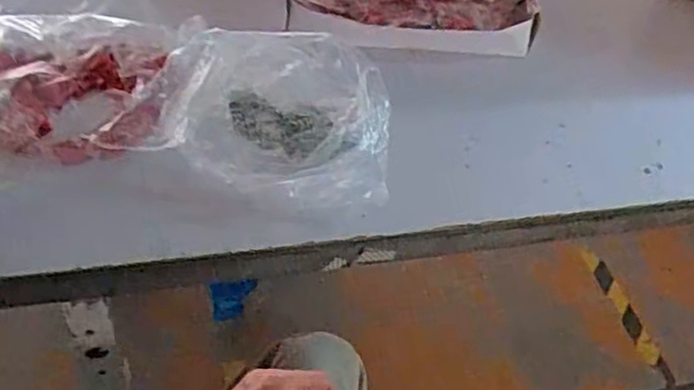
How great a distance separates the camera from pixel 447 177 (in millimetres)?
813

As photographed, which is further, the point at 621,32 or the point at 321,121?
the point at 621,32

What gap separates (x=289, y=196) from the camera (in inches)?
27.73

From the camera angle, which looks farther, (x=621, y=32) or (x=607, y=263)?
(x=607, y=263)

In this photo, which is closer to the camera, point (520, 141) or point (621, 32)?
point (520, 141)

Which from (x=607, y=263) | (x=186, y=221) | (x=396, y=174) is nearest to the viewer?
(x=186, y=221)

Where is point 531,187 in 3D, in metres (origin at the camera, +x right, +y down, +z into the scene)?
(0.225, -0.009, 0.826)

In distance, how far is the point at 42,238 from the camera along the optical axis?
653 mm

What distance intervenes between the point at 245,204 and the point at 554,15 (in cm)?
81.4

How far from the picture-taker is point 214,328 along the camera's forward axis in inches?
28.37

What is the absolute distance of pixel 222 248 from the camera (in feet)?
2.219

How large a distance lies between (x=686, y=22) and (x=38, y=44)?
110.7 cm

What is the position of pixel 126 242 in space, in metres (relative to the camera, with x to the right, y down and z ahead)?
(-0.215, 0.046, 0.662)

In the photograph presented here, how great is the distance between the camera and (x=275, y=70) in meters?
0.855

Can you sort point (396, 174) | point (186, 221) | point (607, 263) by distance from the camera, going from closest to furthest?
1. point (186, 221)
2. point (396, 174)
3. point (607, 263)

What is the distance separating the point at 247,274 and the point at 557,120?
445 mm

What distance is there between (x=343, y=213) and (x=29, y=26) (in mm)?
447

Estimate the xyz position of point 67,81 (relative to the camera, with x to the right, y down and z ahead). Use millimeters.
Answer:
(-334, -135, 810)

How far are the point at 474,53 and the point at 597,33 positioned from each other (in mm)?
472

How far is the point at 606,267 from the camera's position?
1.776m

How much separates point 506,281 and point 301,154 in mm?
1226

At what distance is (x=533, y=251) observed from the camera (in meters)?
1.787

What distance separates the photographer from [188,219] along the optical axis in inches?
27.27
